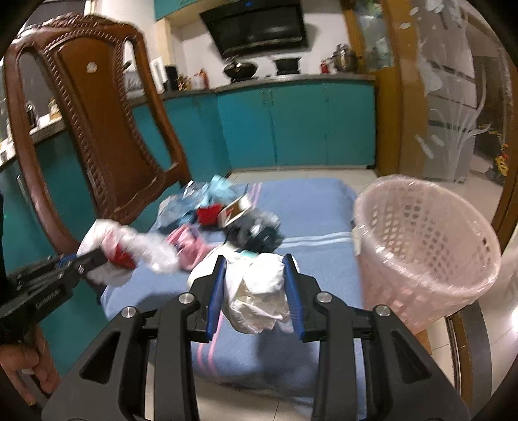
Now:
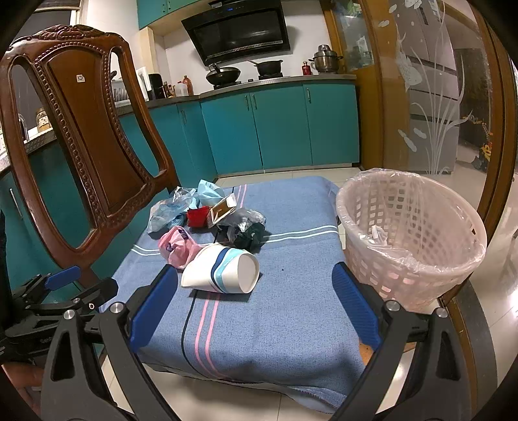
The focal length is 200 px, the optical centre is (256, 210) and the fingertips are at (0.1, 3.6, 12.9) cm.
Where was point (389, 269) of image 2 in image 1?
[404, 285]
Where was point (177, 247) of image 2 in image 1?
[185, 246]
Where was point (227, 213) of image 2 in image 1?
[240, 214]
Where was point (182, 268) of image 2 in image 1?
[189, 269]
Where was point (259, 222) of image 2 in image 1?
[272, 226]
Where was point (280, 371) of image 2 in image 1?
[284, 382]
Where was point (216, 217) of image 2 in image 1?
[228, 218]
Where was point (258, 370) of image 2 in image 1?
[262, 379]
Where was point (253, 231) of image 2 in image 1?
[266, 235]
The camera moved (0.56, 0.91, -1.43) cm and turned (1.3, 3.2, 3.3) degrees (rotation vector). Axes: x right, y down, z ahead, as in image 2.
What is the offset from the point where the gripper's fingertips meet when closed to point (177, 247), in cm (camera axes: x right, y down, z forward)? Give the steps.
Same point in image 1: (185, 246)
Lens distortion: small
With the camera's turn undone = (185, 246) rotated by (-1.3, -3.2, -3.3) degrees = (174, 256)
Parallax in y = 256 - 247 = 9 px, too small to triangulate
Depth ≈ 28.2 cm
Right of the camera ≈ -11.9 cm
Down from the camera ≈ 5.6 cm
Offset = (right, down, depth) - fingertips = (-11.9, 5.6, 28.2) - (0.1, 3.6, 12.9) = (-12.0, 2.0, 15.3) cm
Between the fingers? no
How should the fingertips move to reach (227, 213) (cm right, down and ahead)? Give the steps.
Same point in image 1: (240, 214)
Lens distortion: small
With the camera's turn undone = (240, 214) rotated by (-1.3, -3.2, -3.3) degrees = (229, 220)
Parallax in y = 220 - 213 = 7 px, too small to triangulate
Depth ≈ 27.9 cm
Right of the camera = (x - centre x) * depth / focal length = (227 - 256) * 27.9 / 200 = -4.0 cm
Down from the camera = (y - centre y) * depth / focal length = (213 - 210) * 27.9 / 200 = 0.4 cm
Offset = (right, down, depth) - fingertips = (-4.0, 0.4, 27.9) - (0.1, 3.6, 12.9) = (-4.1, -3.2, 15.0) cm
Between the fingers? no
